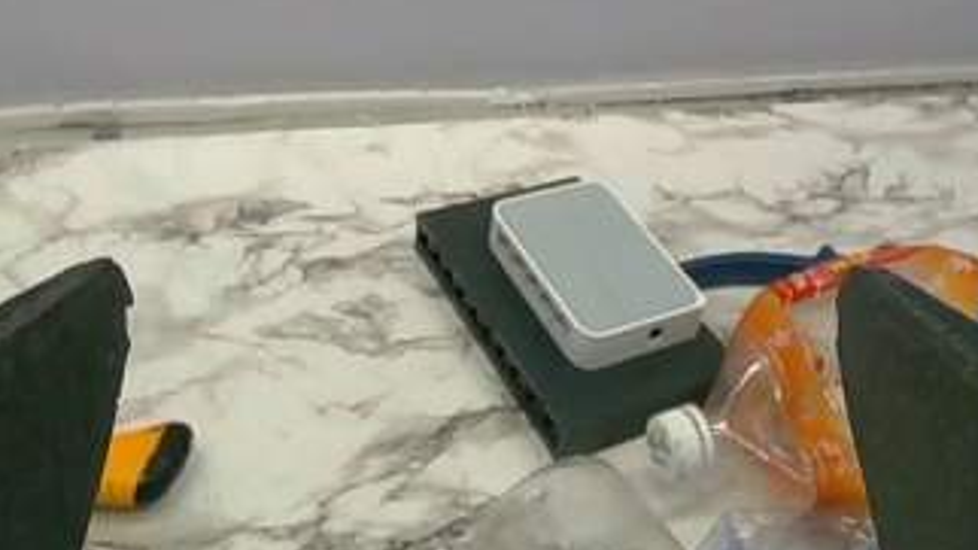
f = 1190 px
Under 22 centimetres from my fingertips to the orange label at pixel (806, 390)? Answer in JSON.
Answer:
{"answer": false}
